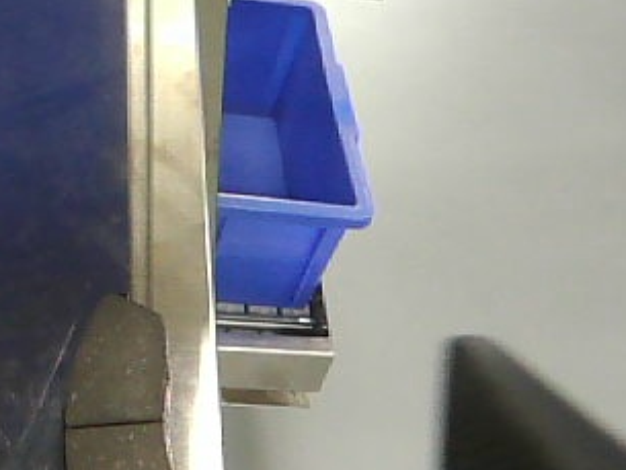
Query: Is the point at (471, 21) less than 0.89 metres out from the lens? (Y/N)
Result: N.
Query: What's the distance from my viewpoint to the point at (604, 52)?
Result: Relative to the camera, the point at (604, 52) sits at a depth of 1.84 metres.
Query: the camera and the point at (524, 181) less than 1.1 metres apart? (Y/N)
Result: N.
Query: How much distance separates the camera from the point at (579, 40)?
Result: Seen from the camera, the point at (579, 40) lies at a depth of 1.86 metres.
